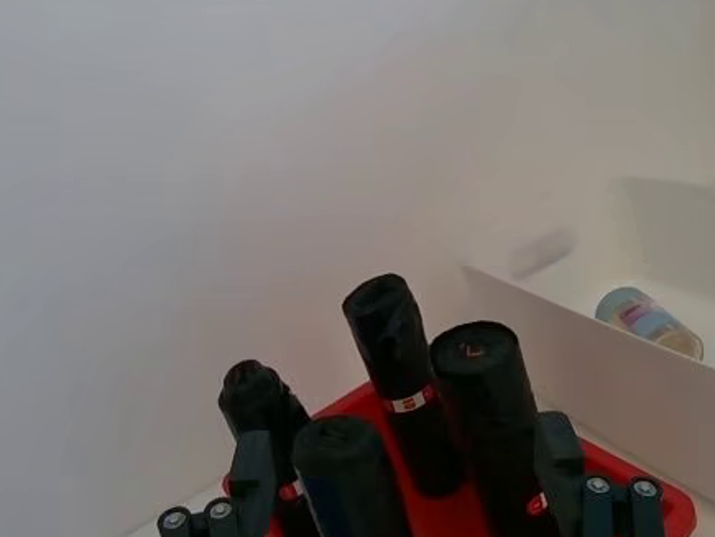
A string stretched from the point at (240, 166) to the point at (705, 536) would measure 39.2 centimetres.
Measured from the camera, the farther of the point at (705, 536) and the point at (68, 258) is the point at (68, 258).
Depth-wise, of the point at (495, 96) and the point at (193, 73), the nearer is the point at (193, 73).
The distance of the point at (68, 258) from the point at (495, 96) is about 38.7 centimetres.
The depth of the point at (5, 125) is 42.2 centimetres.
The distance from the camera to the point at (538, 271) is 59.0 centimetres.
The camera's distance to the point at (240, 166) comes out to 49.9 centimetres.
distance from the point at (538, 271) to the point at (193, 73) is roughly 34.2 centimetres
